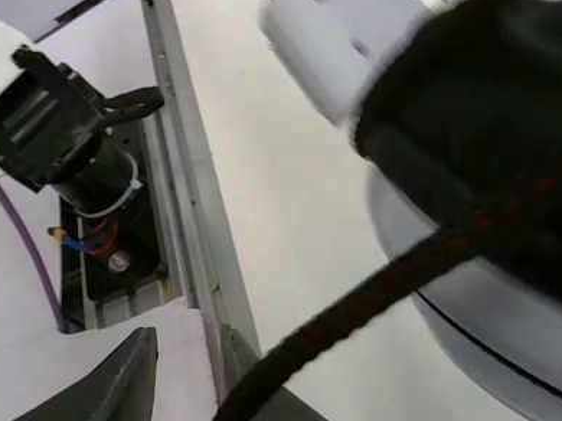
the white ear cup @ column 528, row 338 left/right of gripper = right
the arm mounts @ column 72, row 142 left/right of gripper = left
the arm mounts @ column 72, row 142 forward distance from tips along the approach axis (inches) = 9.2
